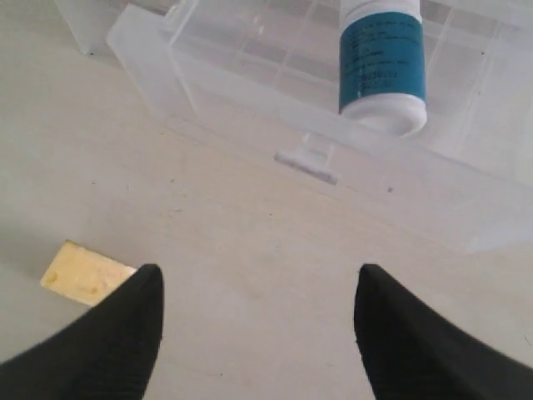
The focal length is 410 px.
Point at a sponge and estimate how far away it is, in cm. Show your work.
Location: (84, 273)
Opposite edges: (77, 301), (97, 254)
Apparent size = sqrt((97 - 77)^2 + (301 - 254)^2) = 51 px
Real size ≈ 3.4 cm
Depth = focal length * real size / apparent size = 410 * 3.4 / 51 = 27.3 cm
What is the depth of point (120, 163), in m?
0.36
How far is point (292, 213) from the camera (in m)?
0.34
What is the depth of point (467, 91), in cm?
30.4
